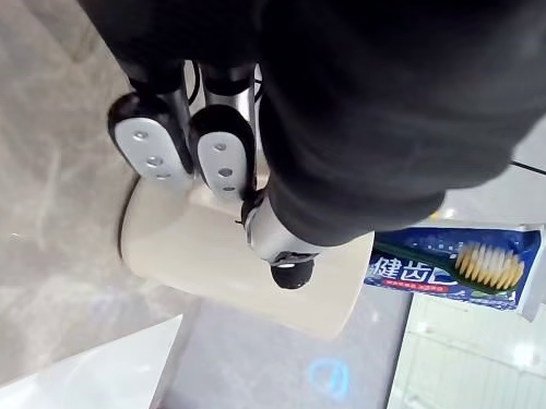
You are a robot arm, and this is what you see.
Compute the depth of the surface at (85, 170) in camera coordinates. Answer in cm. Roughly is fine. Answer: 15cm
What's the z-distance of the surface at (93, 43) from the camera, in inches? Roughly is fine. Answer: 5in
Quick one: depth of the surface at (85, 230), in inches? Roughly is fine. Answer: 7in
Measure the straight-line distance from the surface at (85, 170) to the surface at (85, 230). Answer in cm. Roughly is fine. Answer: 3cm
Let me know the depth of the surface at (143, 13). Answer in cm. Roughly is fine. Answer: 7cm
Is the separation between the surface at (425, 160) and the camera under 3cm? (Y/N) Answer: N
